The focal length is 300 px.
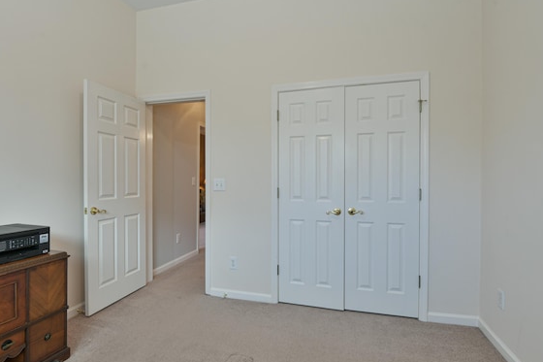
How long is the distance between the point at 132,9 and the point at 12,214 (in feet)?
7.82

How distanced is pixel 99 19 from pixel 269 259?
278cm

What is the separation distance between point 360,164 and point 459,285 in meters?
1.26

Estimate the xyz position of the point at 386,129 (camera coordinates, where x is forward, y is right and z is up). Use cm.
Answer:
(256, 97, 43)

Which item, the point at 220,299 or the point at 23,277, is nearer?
the point at 23,277

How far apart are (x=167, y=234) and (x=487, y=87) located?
3.62 metres

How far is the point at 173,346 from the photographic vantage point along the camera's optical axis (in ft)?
6.60

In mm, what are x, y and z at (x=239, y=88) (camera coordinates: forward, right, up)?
(2907, -322, 900)

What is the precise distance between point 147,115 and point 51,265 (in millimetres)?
1946

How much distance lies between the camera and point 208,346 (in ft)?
6.63

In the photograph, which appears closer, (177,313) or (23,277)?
(23,277)

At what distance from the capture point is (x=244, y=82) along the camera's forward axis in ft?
9.50

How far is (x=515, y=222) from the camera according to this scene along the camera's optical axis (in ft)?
6.26

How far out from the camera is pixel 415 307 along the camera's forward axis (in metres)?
2.51

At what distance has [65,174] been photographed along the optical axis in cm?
243

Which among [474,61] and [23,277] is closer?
[23,277]

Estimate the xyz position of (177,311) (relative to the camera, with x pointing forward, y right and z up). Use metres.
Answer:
(2.57, -0.83, -1.15)

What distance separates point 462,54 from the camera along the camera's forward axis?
2.44m

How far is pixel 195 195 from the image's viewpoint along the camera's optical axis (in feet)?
15.0

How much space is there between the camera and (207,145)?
2964 millimetres

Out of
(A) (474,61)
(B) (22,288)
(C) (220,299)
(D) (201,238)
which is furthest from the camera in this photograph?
(D) (201,238)

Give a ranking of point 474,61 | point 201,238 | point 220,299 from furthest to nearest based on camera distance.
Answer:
point 201,238
point 220,299
point 474,61

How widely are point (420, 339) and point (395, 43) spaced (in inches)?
92.7
